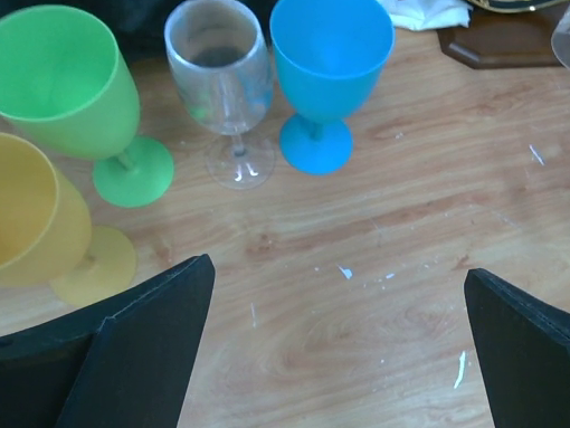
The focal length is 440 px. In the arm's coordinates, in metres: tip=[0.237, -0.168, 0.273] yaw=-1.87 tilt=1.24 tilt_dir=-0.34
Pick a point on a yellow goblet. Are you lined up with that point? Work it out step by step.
Yellow goblet: at (18, 177)
Going straight down, the gripper lands at: (305, 343)
Gap right in the picture ≈ -0.194 m
Gap up in the picture ≈ 0.085 m
Picture right, in the arm's axes = (cos(yaw), sin(yaw)) = (cos(-1.87), sin(-1.87)) = (-0.295, -0.956)
Picture up, in the arm's axes = (-sin(yaw), cos(yaw)) = (0.956, -0.295)
Move = gap right × picture right + gap up × picture up = -0.194 × (-0.295, -0.956) + 0.085 × (0.956, -0.295) = (0.138, 0.160) m
New position = tip + move = (0.237, -0.168) + (0.138, 0.160) = (0.375, -0.008) m
Distance to move = √(0.138² + 0.160²) = 0.211 m
Lined up (within 0.02 m)? 0.211 ≥ 0.02, so no
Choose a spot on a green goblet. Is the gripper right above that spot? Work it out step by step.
Green goblet: at (54, 75)
Going straight down, the gripper lands at: (305, 343)
Gap right in the picture ≈ -0.197 m
Gap up in the picture ≈ 0.171 m
Picture right, in the arm's axes = (cos(yaw), sin(yaw)) = (cos(-1.87), sin(-1.87)) = (-0.295, -0.956)
Picture up, in the arm's axes = (-sin(yaw), cos(yaw)) = (0.956, -0.295)
Move = gap right × picture right + gap up × picture up = -0.197 × (-0.295, -0.956) + 0.171 × (0.956, -0.295) = (0.222, 0.138) m
New position = tip + move = (0.237, -0.168) + (0.222, 0.138) = (0.459, -0.030) m
Distance to move = √(0.222² + 0.138²) = 0.261 m
Lined up (within 0.02 m)? 0.261 ≥ 0.02, so no
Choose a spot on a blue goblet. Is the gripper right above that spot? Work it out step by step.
Blue goblet: at (331, 31)
Going straight down, the gripper lands at: (305, 343)
Gap right in the picture ≈ 0.004 m
Gap up in the picture ≈ 0.223 m
Picture right, in the arm's axes = (cos(yaw), sin(yaw)) = (cos(-1.87), sin(-1.87)) = (-0.295, -0.956)
Picture up, in the arm's axes = (-sin(yaw), cos(yaw)) = (0.956, -0.295)
Move = gap right × picture right + gap up × picture up = 0.004 × (-0.295, -0.956) + 0.223 × (0.956, -0.295) = (0.212, -0.070) m
New position = tip + move = (0.237, -0.168) + (0.212, -0.070) = (0.449, -0.238) m
Distance to move = √(0.212² + (-0.070)²) = 0.223 m
Lined up (within 0.02 m)? 0.223 ≥ 0.02, so no
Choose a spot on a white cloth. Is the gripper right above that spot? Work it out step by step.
White cloth: at (430, 6)
Going straight down, the gripper lands at: (305, 343)
Gap right in the picture ≈ 0.125 m
Gap up in the picture ≈ 0.373 m
Picture right, in the arm's axes = (cos(yaw), sin(yaw)) = (cos(-1.87), sin(-1.87)) = (-0.295, -0.956)
Picture up, in the arm's axes = (-sin(yaw), cos(yaw)) = (0.956, -0.295)
Move = gap right × picture right + gap up × picture up = 0.125 × (-0.295, -0.956) + 0.373 × (0.956, -0.295) = (0.320, -0.230) m
New position = tip + move = (0.237, -0.168) + (0.320, -0.230) = (0.557, -0.398) m
Distance to move = √(0.320² + (-0.230)²) = 0.394 m
Lined up (within 0.02 m)? 0.394 ≥ 0.02, so no
